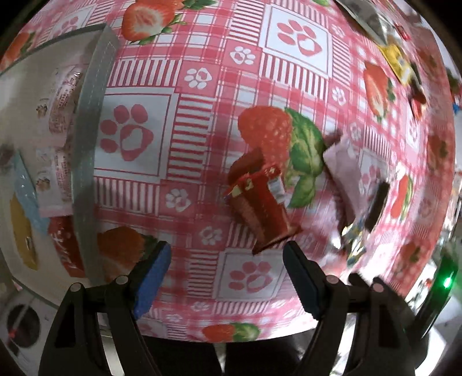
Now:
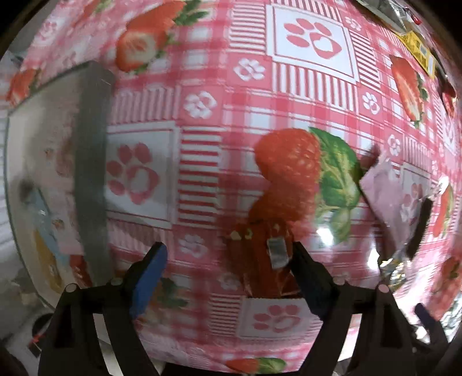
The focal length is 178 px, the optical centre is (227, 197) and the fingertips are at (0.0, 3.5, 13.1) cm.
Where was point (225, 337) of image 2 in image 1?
[202, 299]
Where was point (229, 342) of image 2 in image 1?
[205, 305]
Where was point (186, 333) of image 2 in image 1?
[163, 297]
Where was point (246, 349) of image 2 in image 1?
[222, 313]
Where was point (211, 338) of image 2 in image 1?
[189, 302]
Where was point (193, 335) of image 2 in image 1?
[171, 299]
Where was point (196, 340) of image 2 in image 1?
[174, 305]
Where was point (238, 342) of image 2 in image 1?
[215, 305]
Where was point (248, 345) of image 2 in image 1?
[224, 308]
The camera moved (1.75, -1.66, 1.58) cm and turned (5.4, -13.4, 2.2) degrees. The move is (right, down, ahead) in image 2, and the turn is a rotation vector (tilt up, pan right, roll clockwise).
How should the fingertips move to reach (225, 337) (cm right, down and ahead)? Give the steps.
In image 1: (202, 299)
Lens distortion: too large to triangulate
Estimated depth ≈ 13.6 cm
Right of the camera ≈ -0.2 cm
Down from the camera ≈ 13.8 cm
From the fingertips = (right, down, depth) - fingertips = (-0.2, 13.8, 13.6) - (0.0, 3.5, 13.1) = (-0.2, 10.3, 0.5) cm
If I closed now, would that point be between the fingertips? no
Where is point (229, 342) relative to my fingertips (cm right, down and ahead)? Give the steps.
In image 1: (205, 305)
Lens distortion: too large to triangulate
Estimated depth ≈ 13.9 cm
Right of the camera ≈ 0.2 cm
Down from the camera ≈ 15.0 cm
From the fingertips = (right, down, depth) - fingertips = (0.2, 15.0, 13.9) - (0.0, 3.5, 13.1) = (0.2, 11.5, 0.8) cm
If I closed now, would that point be between the fingertips? no
